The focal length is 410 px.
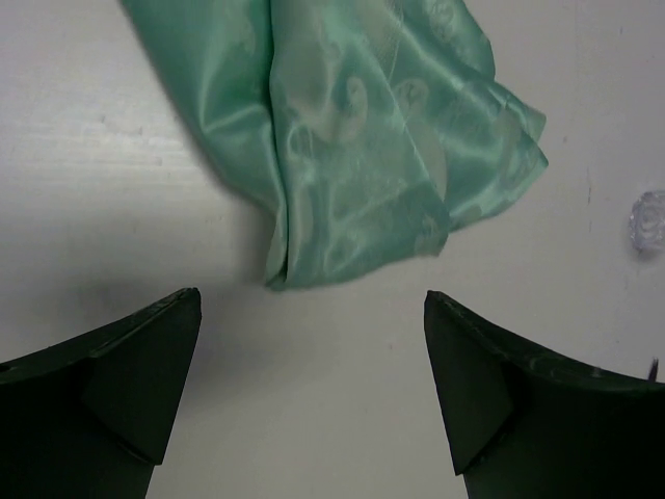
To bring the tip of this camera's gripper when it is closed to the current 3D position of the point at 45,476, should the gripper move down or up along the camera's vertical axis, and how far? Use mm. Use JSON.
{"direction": "down", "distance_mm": 23}

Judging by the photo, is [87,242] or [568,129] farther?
[568,129]

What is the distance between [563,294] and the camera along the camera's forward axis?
0.415m

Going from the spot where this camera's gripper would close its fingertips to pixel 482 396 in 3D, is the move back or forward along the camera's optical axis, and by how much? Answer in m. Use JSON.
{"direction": "back", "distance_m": 0.056}

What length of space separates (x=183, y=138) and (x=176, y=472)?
0.208 meters

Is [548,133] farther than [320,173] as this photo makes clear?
Yes

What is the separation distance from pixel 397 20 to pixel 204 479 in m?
0.319

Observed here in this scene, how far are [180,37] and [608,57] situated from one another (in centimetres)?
40.8

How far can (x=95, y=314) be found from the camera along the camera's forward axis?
22.6cm

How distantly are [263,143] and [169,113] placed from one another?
0.059 meters

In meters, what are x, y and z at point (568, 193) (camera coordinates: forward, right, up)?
(0.396, 0.239, 0.058)

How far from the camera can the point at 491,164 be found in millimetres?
294

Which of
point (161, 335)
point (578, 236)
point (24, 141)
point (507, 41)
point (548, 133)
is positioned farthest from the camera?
point (578, 236)

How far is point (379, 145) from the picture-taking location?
0.242 metres

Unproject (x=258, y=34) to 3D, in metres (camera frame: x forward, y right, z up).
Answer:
(0.224, -0.037, 0.121)

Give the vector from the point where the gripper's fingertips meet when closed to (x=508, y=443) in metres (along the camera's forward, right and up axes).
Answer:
(-0.069, 0.042, -0.021)

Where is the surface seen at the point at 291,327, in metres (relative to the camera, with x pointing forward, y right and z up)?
(0.282, -0.023, -0.051)

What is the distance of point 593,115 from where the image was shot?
39.7 centimetres

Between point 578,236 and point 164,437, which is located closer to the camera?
point 164,437

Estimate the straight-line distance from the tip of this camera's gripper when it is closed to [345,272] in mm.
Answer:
98

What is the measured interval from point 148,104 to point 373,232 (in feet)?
0.485

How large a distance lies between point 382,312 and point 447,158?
12.3cm

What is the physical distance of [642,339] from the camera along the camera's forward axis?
0.499 meters

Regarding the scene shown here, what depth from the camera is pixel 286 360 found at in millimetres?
283

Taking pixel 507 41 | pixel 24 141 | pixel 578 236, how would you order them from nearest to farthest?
pixel 24 141
pixel 507 41
pixel 578 236

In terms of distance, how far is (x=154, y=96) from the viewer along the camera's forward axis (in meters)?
0.224

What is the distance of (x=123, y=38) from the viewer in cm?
21.5
